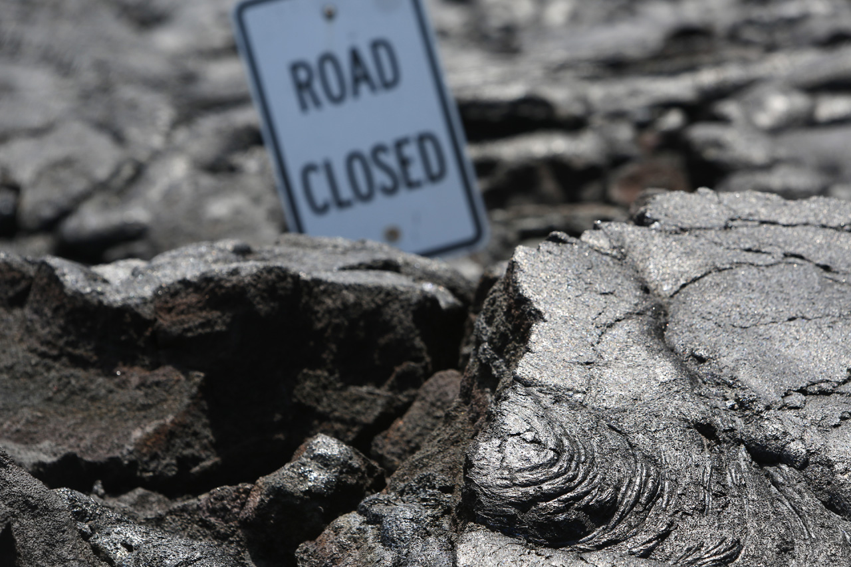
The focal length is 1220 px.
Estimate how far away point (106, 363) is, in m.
1.496
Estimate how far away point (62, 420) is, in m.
1.467
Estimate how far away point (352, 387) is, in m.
1.524
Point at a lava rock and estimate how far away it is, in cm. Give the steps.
Position in the image: (304, 498)
Edge pixels: (248, 544), (359, 454)
Apparent span = √((359 - 248)² + (544 - 454)²) = 143 px
Physical span ≈ 16.0 cm
Distance from the camera = focal length × physical span / apparent span = 1220 × 16.0 / 143 = 136.5 cm
